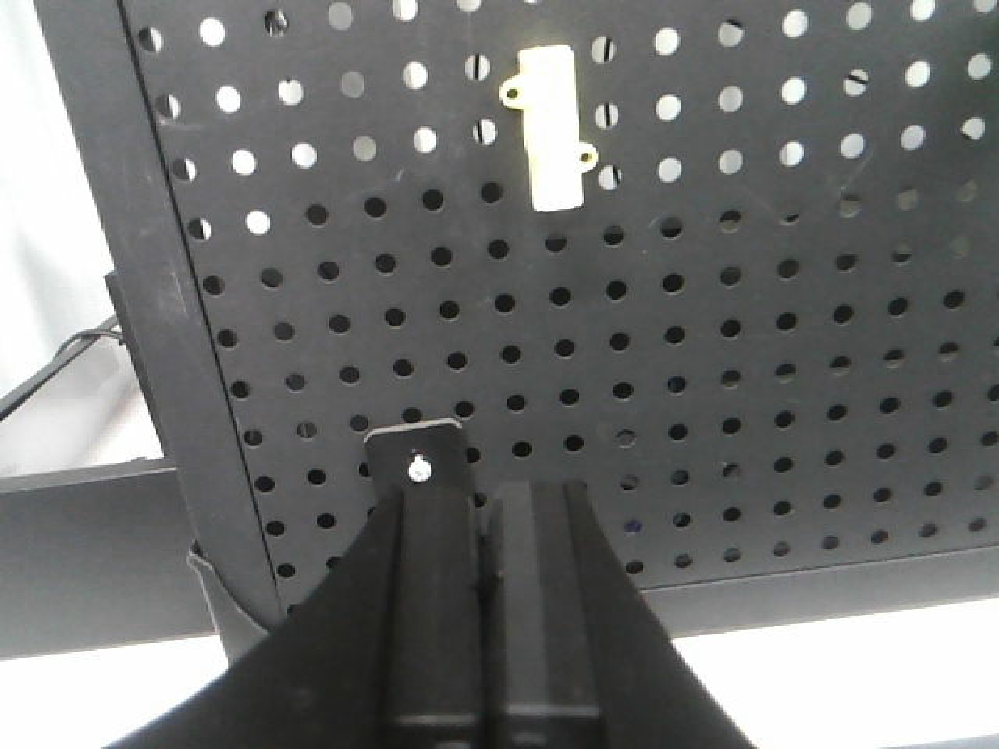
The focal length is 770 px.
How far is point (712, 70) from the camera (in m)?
0.191
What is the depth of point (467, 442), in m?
0.228
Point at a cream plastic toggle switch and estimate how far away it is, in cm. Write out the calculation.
Position in the image: (550, 127)
Edge pixels: (530, 49), (568, 210)
Apparent size = sqrt((568 - 530)^2 + (210 - 49)^2) = 165 px
Real size: about 3.9 cm
Distance = focal length * real size / apparent size = 770 * 3.9 / 165 = 18.2 cm
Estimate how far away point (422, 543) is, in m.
0.095
